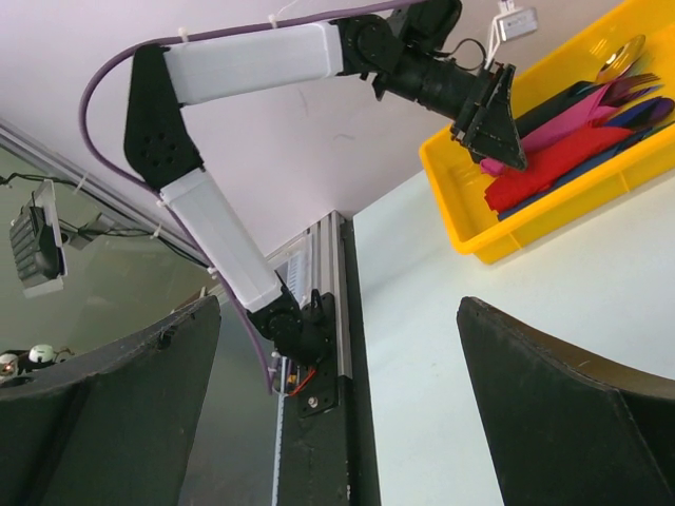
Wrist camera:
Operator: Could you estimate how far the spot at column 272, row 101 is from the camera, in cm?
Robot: Maybe 68.4 cm.
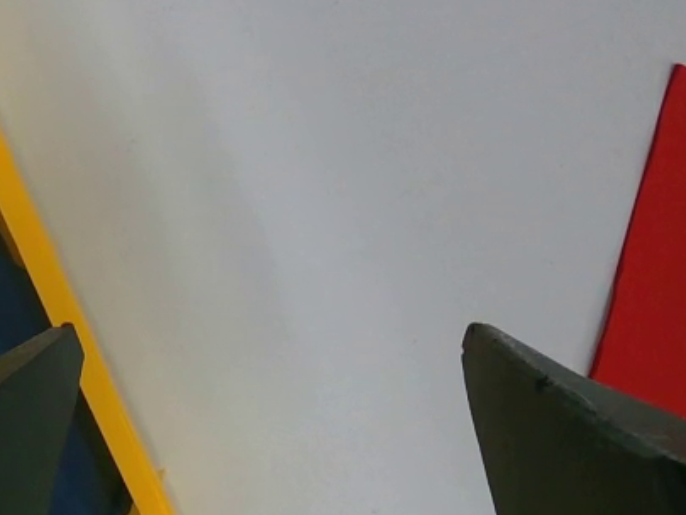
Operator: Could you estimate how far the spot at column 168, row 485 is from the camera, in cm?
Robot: Maybe 33.2 cm.
